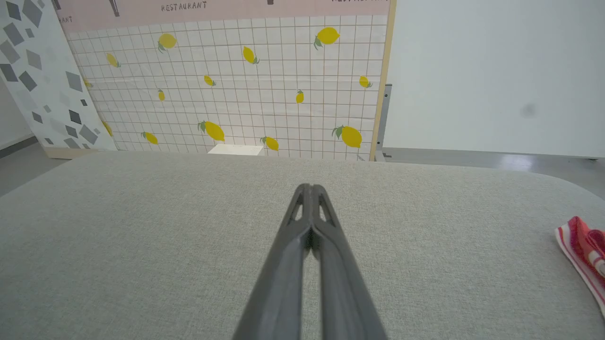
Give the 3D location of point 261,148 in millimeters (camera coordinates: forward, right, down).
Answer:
(1019, -182, -92)

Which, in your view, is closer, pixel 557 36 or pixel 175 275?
pixel 175 275

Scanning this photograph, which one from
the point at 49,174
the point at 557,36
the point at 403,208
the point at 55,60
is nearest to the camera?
the point at 403,208

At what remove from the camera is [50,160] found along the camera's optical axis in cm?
128.6

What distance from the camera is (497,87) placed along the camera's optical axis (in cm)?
90.3

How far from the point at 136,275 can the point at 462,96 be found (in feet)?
3.80

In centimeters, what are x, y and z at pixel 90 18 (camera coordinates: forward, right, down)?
(84.8, -81.7, -57.9)

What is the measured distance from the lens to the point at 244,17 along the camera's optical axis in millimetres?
777

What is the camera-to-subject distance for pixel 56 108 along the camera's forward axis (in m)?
1.10

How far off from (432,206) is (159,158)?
0.51 meters

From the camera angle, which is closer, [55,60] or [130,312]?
[130,312]

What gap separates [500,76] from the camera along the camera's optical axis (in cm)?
88.3

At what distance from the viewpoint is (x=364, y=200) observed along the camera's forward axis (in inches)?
13.09

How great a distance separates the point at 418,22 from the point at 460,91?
32.6 centimetres

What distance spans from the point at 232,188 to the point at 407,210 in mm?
258

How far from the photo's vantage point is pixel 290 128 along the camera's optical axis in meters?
0.96

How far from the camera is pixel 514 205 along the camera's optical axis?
12.75 inches
